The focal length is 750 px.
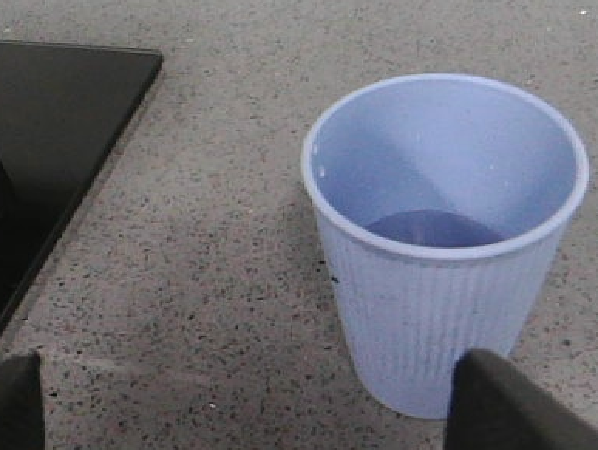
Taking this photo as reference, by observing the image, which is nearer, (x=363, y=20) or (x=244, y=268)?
(x=244, y=268)

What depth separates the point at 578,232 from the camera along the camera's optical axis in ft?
1.131

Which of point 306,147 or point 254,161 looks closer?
point 306,147

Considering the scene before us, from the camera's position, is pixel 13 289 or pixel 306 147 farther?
pixel 13 289

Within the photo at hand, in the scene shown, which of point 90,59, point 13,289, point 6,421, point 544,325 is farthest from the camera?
point 90,59

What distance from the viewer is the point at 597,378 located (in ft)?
0.967

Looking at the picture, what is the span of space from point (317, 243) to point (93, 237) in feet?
0.360

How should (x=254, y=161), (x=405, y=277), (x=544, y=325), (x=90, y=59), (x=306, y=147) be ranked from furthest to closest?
(x=90, y=59) → (x=254, y=161) → (x=544, y=325) → (x=306, y=147) → (x=405, y=277)

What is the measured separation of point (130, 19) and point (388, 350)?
338 mm

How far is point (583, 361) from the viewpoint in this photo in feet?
0.984

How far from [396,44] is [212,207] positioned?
0.535ft

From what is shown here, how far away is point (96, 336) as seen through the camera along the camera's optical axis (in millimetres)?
324

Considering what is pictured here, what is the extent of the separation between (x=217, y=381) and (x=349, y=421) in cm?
5.5

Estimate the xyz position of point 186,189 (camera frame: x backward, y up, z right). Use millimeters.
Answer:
(-384, 18, -58)

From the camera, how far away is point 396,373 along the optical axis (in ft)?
0.849

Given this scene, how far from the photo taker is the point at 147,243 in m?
0.360

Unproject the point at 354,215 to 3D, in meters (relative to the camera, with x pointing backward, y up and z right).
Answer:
(-0.272, 0.003, 0.020)

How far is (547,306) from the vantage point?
31.7cm

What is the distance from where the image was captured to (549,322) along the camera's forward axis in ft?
1.026

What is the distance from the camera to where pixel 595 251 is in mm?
337

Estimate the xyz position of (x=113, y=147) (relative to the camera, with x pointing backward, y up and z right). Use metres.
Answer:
(-0.412, 0.043, -0.102)

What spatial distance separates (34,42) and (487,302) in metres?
0.366

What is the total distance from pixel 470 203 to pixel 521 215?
25 mm
